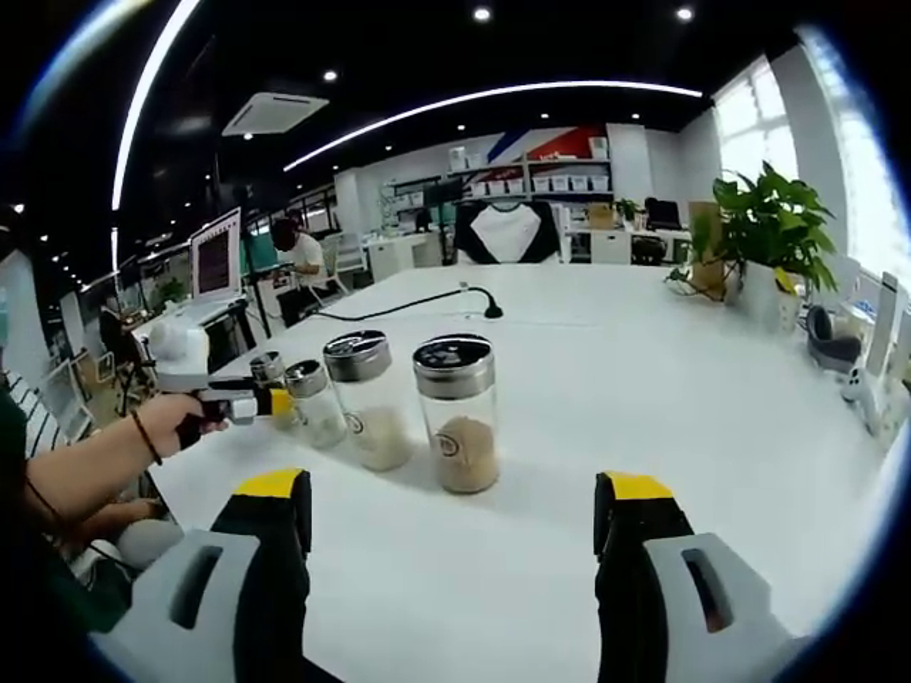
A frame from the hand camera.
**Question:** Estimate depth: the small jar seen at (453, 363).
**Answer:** The distance from the camera to the small jar seen at (453, 363) is 18.0 cm.

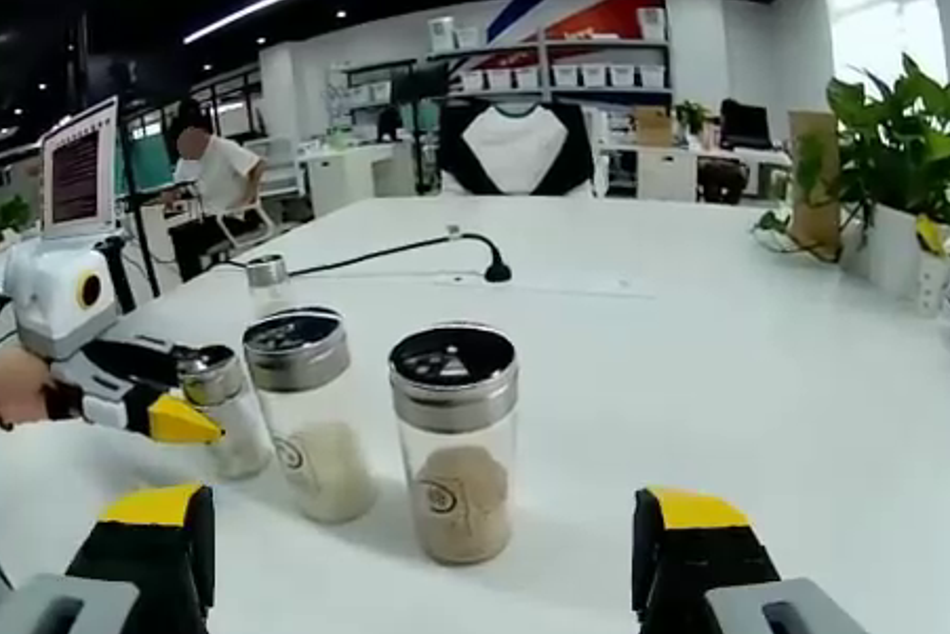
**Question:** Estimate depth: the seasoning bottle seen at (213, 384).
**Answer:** The distance from the camera to the seasoning bottle seen at (213, 384) is 24.7 cm.

